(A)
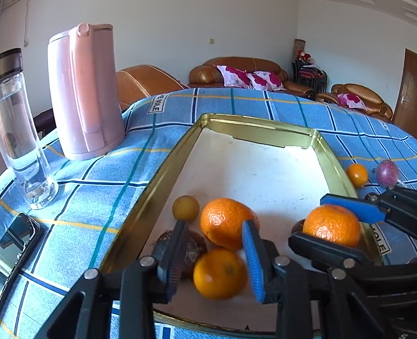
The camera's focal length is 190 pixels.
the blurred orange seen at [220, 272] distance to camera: 10.2 centimeters
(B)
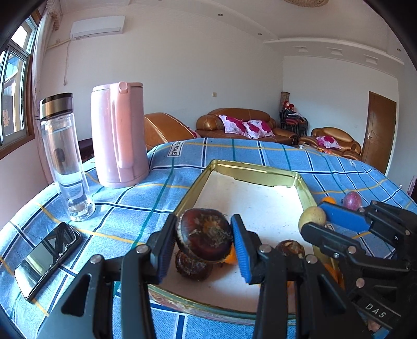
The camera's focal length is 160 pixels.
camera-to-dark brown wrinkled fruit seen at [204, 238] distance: 9.3 centimeters
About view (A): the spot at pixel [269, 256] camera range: 7.8 centimeters
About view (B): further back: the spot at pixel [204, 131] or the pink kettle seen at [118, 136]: The spot at pixel [204, 131]
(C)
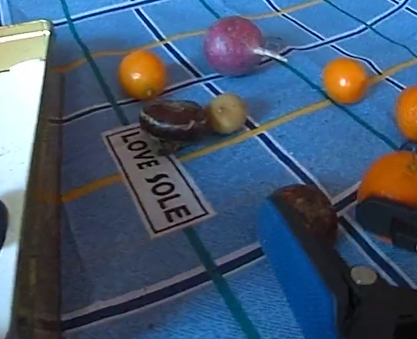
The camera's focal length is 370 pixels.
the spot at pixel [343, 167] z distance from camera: 22.4 centimeters
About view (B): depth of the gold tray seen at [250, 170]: 32.8 centimeters
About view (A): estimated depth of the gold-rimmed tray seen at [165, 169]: 18.7 centimeters
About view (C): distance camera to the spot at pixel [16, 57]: 28.5 centimeters
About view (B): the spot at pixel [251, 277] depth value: 6.2 centimeters
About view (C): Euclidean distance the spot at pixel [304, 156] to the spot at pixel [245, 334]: 12.0 centimeters
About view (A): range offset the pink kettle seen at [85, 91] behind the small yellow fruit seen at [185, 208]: 2.6 centimeters
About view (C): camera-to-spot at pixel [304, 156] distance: 23.0 centimeters
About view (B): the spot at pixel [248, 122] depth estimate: 265.4 centimeters
